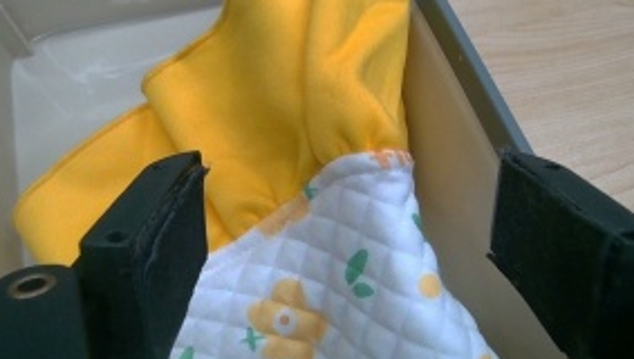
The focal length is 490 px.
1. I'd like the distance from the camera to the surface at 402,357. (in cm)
about 13.9 centimeters
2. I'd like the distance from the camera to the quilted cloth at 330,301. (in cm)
about 16.1 centimeters
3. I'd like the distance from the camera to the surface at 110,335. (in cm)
about 7.1 centimeters
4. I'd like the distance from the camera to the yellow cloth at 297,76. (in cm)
about 15.7 centimeters
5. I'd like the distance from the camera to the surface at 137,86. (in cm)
about 24.9 centimeters
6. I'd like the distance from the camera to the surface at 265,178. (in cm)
about 18.1 centimeters
